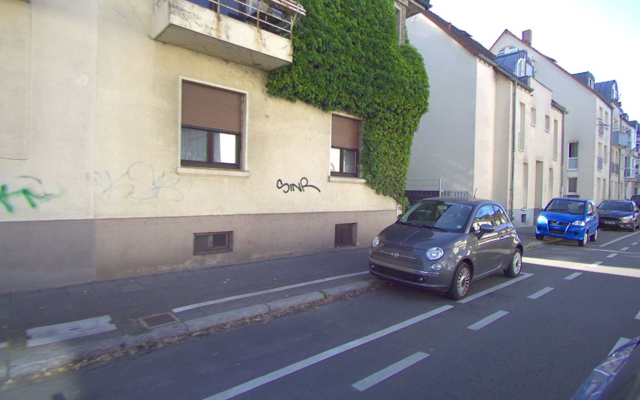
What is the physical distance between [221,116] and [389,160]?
486 centimetres

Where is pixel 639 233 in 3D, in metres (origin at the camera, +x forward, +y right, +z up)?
(15.34, 13.87, -1.38)

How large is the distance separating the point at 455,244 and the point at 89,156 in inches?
224

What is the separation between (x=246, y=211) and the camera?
23.8ft

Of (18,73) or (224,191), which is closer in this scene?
(18,73)

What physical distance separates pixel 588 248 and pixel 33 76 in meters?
13.6

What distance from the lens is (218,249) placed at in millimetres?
6944

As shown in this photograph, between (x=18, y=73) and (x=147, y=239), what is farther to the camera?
(x=147, y=239)

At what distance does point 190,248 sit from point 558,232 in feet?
38.1

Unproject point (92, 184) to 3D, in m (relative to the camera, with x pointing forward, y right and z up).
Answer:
(5.47, -3.51, 0.24)

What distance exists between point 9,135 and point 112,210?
1610mm

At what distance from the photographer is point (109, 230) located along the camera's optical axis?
221 inches

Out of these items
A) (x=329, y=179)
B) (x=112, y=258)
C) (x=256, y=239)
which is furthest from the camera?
(x=329, y=179)

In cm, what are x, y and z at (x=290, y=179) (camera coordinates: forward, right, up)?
(795, -67, 45)

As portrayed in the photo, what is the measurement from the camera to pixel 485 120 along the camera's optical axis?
15197 millimetres

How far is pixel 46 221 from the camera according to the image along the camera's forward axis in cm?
509

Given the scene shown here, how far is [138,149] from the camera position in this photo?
231 inches

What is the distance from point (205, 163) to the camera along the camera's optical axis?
6826 millimetres

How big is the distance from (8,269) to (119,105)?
270 centimetres

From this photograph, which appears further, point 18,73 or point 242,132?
point 242,132

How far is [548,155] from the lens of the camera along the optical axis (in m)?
19.0

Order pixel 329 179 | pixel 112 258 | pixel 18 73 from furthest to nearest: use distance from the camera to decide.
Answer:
1. pixel 329 179
2. pixel 112 258
3. pixel 18 73

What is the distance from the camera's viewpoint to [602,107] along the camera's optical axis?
89.3ft
